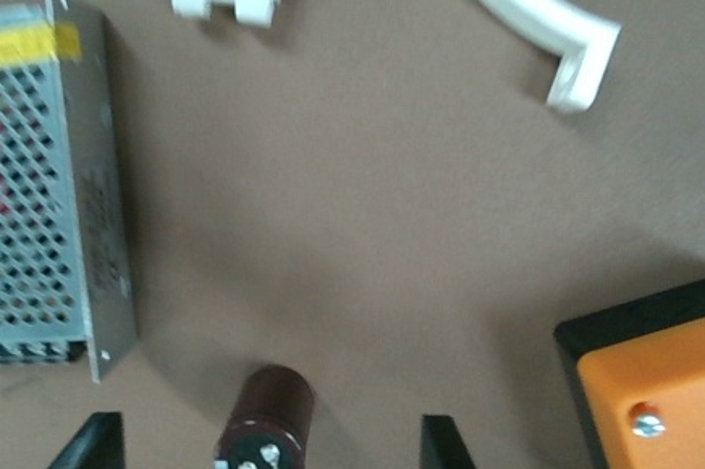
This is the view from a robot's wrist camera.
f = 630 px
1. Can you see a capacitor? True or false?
true
